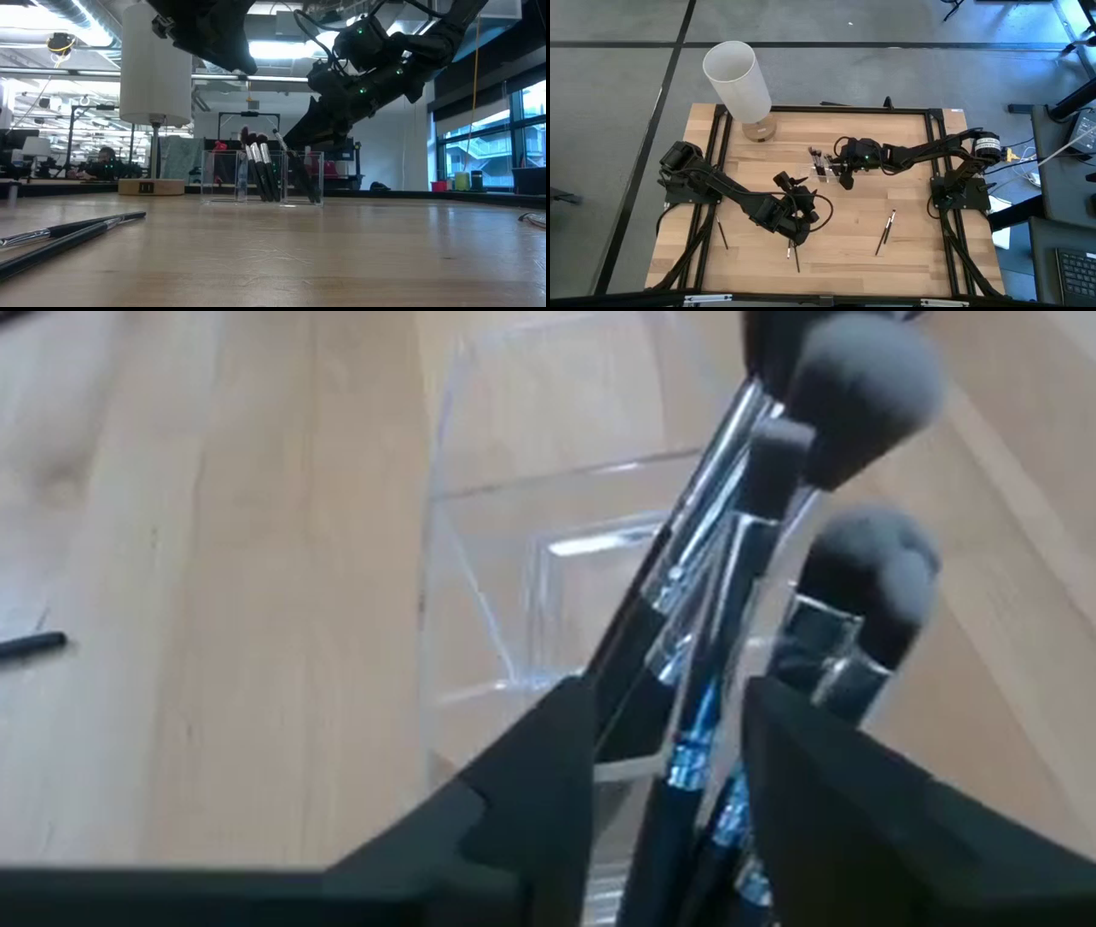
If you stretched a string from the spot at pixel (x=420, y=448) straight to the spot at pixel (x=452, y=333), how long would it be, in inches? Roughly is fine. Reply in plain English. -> The distance is about 3 inches.
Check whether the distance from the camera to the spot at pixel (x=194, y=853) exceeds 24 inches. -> no
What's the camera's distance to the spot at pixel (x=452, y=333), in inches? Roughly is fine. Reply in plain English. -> 15 inches or so.
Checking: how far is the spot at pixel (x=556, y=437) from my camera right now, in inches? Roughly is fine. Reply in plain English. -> It's roughly 13 inches from the lens.
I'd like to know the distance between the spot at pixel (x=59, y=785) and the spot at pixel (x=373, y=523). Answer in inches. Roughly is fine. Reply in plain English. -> Looks like 5 inches.
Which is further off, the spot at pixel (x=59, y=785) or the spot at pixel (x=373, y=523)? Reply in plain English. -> The spot at pixel (x=373, y=523) sits farther back.
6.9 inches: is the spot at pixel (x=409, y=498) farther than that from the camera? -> yes
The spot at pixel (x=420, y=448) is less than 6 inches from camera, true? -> no
